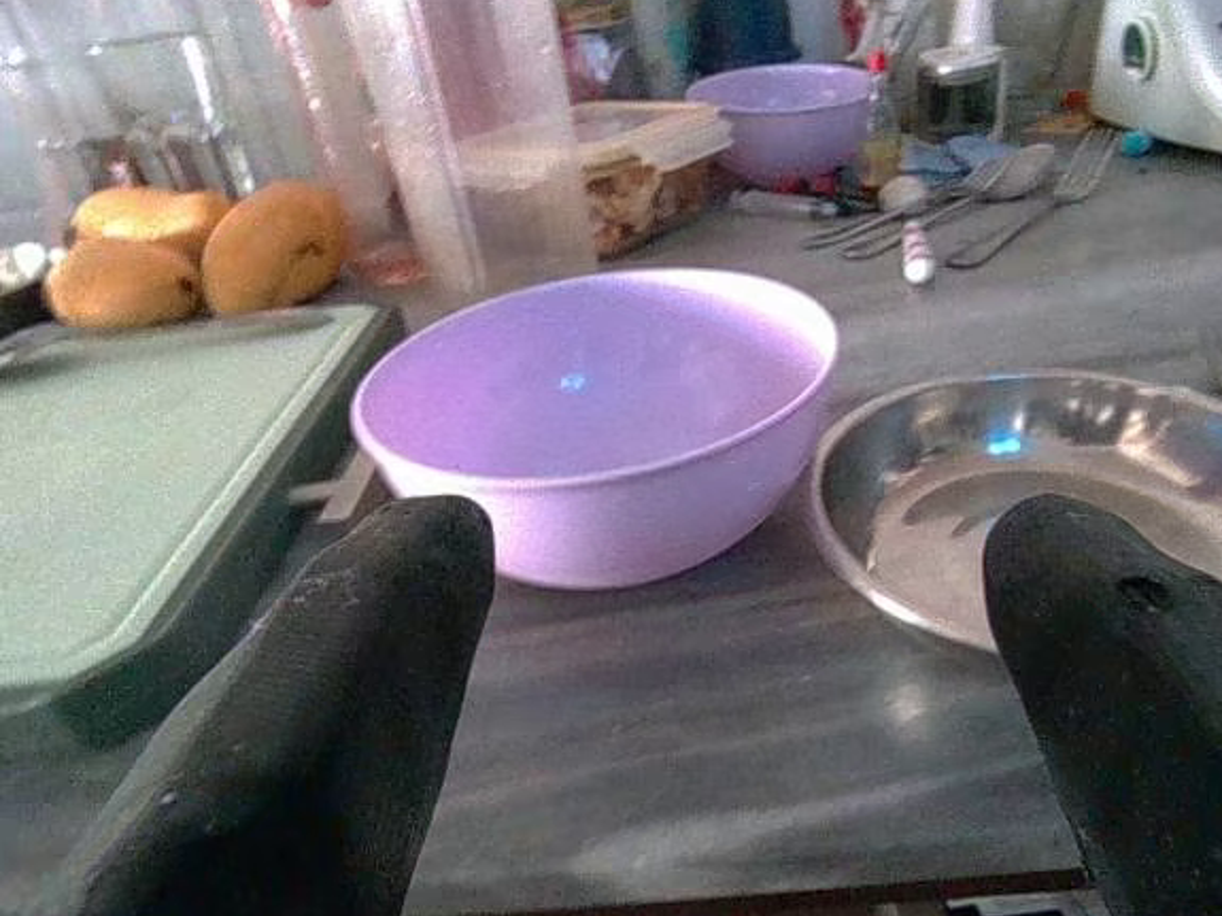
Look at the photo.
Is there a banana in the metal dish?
No, there isn't.
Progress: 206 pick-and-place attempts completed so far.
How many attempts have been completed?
206 pick-and-place attempts have been completed.
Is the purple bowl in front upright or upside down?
Upright.
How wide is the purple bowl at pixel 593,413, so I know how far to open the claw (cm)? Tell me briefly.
The real width of the purple bowl at pixel 593,413 is roughly 11.3 cm.
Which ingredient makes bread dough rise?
Yeast.
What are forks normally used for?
Forks are used for picking up and eating food.
